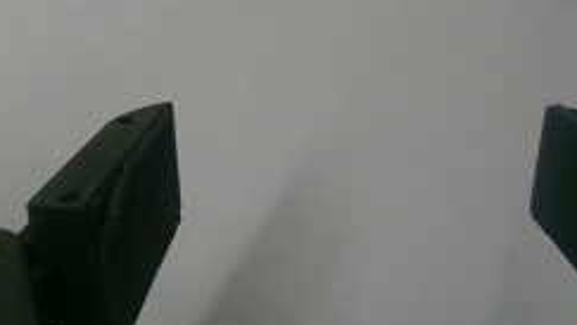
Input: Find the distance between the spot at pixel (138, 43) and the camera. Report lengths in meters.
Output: About 0.191m
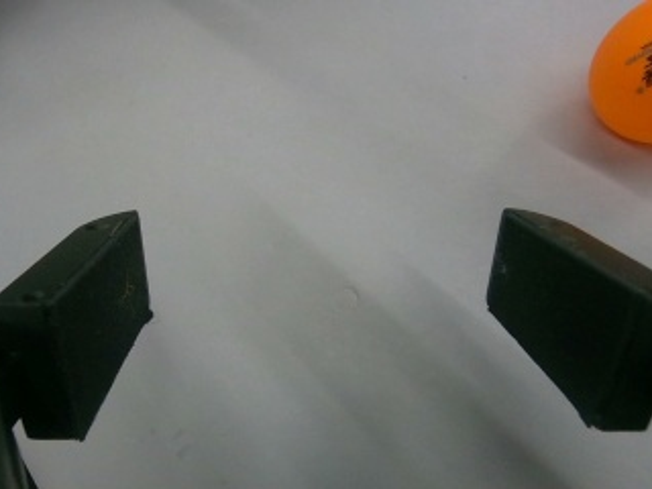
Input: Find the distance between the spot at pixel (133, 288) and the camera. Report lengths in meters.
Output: About 0.091m
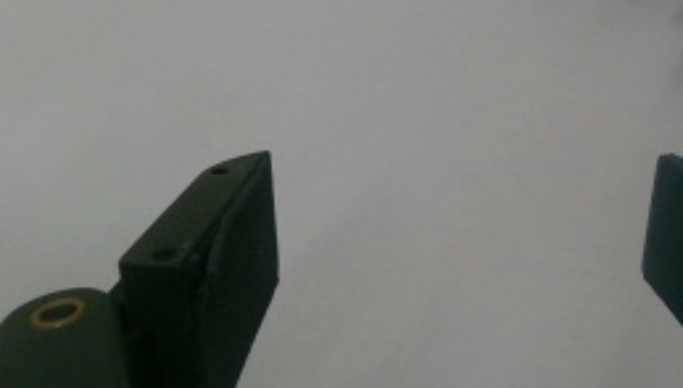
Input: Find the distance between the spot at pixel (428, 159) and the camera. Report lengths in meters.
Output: About 0.230m
